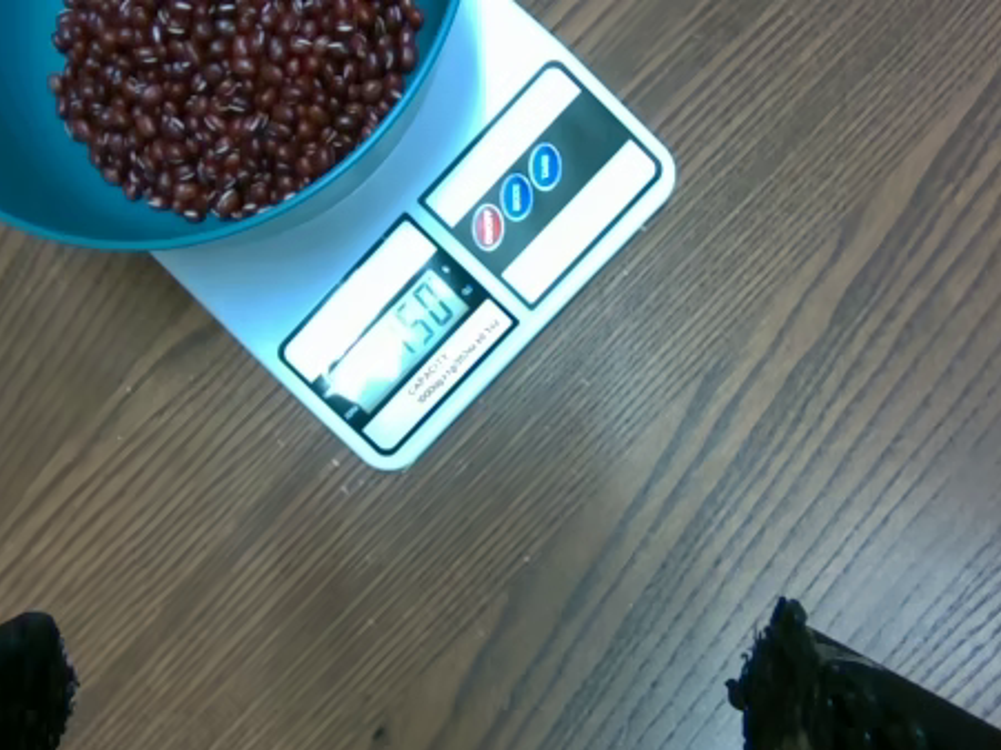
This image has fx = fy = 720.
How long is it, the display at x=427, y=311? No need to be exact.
5 cm.

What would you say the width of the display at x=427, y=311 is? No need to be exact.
2 cm.

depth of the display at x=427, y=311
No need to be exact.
25 cm.

